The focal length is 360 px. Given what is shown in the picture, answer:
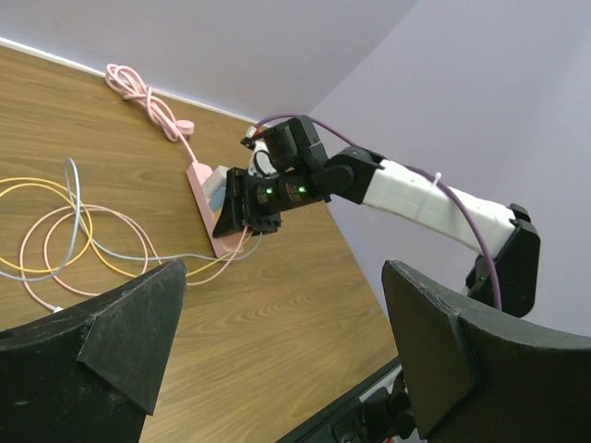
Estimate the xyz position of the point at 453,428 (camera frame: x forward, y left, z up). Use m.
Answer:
(0.087, -0.038, -0.049)

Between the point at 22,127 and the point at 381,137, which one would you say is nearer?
the point at 22,127

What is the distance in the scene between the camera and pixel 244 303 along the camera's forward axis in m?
0.614

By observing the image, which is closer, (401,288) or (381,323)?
(401,288)

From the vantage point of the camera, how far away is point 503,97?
0.793 m

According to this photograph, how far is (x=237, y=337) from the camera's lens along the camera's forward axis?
22.30 inches

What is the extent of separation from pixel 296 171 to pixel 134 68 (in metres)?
0.465

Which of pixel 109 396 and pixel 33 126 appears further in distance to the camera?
pixel 33 126

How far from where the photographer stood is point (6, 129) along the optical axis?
1.599 ft

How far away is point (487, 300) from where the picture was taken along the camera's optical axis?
16.92 inches

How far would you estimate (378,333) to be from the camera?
85.3 centimetres

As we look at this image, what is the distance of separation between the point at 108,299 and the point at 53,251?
42.4cm

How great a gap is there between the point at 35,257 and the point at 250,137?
336mm

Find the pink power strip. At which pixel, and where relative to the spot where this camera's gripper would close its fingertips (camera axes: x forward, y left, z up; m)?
[200, 196], offset (0.504, 0.170, 0.072)

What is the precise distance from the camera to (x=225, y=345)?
0.544 m

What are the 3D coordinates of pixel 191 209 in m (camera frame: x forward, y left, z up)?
(0.648, 0.191, 0.032)

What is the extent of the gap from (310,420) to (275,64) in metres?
0.776

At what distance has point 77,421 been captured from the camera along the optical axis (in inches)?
3.07
